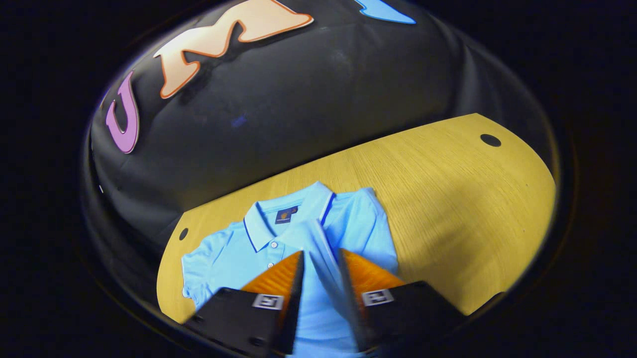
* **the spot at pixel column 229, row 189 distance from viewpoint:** 15 inches.
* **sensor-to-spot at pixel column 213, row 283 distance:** 7 inches.
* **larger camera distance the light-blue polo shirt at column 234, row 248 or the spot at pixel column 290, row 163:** The spot at pixel column 290, row 163.
